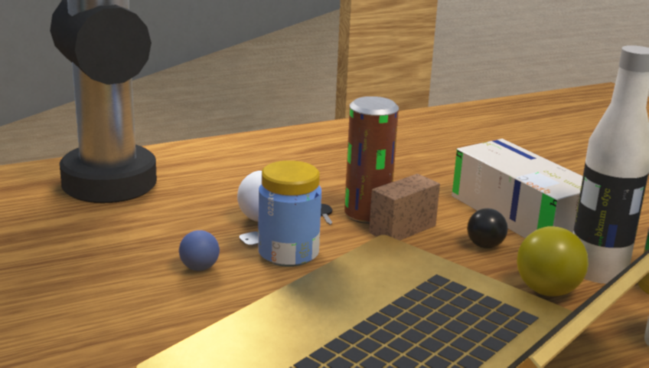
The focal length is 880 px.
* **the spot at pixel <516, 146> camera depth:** 104.1 cm.
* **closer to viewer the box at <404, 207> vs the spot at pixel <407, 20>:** The box at <404, 207>.
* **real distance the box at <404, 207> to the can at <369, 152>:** 7.0 cm.
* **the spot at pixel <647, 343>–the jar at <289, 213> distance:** 34.8 cm.
